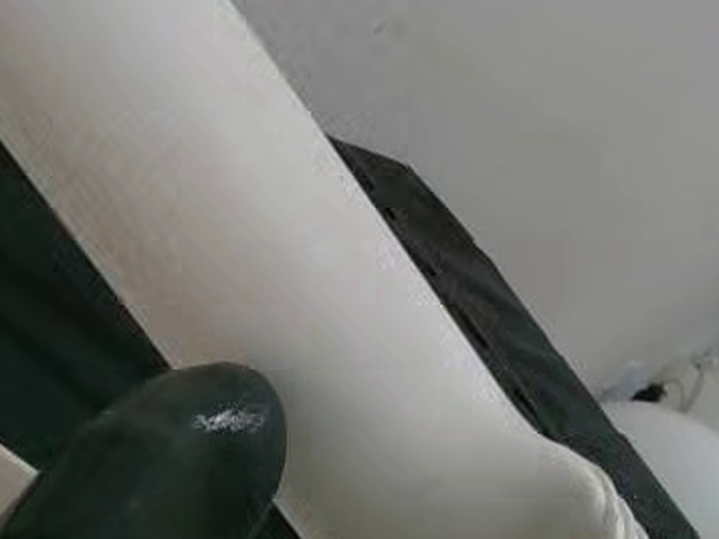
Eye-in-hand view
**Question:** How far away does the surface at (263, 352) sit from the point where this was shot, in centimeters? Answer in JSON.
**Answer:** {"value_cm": 10.0}

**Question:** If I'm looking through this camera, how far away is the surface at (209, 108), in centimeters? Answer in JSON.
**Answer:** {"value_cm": 10.5}

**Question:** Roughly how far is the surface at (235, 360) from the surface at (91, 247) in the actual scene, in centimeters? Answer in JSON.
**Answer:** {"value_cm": 2.6}

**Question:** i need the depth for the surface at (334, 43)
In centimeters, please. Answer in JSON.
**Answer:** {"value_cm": 53.8}

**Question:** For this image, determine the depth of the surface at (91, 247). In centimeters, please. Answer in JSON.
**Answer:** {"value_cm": 11.1}

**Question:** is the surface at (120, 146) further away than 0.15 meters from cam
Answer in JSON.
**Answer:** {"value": false}

